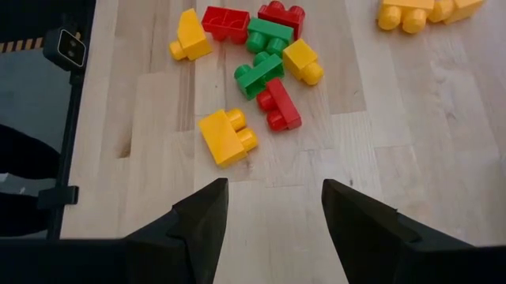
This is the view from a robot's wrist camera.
Operator: To put the yellow block located at 192,46 on the opposite side of the red block located at 273,99 in the camera's view, should it be moved right or left?
Robot: right
Operator: To make the red block located at 273,99 bump the yellow block located at 192,46 by a sideways shove, should the shove go rightward or leftward, as the camera sees it?
Robot: leftward
